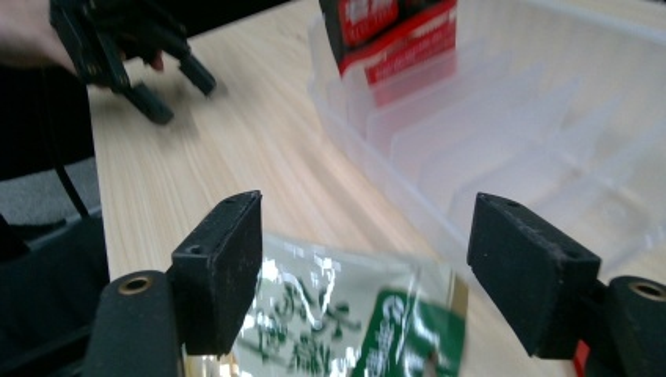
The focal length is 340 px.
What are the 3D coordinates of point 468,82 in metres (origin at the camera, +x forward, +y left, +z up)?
(0.246, -0.099, 0.078)

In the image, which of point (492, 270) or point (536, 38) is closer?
point (492, 270)

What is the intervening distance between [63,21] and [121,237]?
178mm

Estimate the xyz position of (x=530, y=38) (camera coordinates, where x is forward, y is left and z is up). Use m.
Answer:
(0.229, -0.134, 0.102)

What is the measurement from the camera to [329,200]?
252mm

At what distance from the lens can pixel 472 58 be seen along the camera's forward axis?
253 millimetres

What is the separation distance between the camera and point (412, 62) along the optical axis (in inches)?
9.10

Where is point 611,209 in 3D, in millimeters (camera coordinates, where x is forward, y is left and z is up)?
(214, -177, -13)

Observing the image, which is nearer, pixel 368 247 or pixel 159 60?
pixel 368 247

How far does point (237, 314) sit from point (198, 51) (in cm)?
45.3

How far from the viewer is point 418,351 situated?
0.553 ft

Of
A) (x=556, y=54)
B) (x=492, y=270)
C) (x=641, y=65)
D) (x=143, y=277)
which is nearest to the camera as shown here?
(x=143, y=277)

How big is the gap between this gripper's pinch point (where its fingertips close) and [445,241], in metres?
0.088

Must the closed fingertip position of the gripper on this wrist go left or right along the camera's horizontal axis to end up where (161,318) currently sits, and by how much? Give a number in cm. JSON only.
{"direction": "left", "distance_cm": 3.7}

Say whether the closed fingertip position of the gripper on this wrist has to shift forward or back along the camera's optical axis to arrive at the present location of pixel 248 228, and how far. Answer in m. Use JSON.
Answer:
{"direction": "back", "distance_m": 0.026}

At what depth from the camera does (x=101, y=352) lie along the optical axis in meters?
0.049

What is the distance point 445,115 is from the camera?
8.12 inches

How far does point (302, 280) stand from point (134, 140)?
25.0 centimetres

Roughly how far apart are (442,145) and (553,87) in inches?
3.66

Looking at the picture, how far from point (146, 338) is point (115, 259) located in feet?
0.768

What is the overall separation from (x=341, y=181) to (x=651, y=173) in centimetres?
19.3

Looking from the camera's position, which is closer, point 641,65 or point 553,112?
point 641,65

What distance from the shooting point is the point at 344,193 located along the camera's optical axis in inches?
9.96

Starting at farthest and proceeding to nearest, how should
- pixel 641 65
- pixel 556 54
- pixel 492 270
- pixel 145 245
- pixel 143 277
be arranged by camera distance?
pixel 145 245 → pixel 556 54 → pixel 641 65 → pixel 492 270 → pixel 143 277

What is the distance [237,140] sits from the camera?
313 mm

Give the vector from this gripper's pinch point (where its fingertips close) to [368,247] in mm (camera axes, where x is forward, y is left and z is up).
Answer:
(109, -15, -29)

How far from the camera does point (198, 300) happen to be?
67 millimetres
